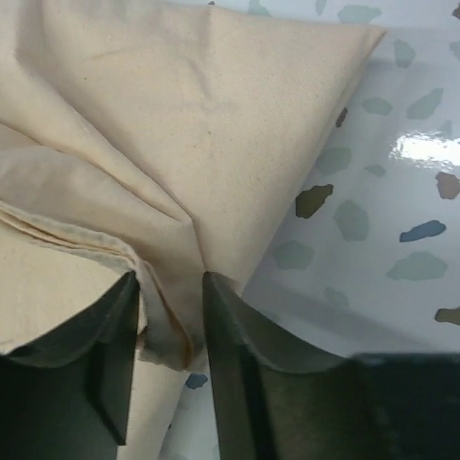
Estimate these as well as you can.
**How far in front of the tool tip does the cloth at x=144, y=136 sit along the approach axis, ignoring sideways offset?**
2.2 inches.

**Q: lateral offset of the cloth at x=144, y=136 from the end effector's fingertips.**
Left 0.5 inches.

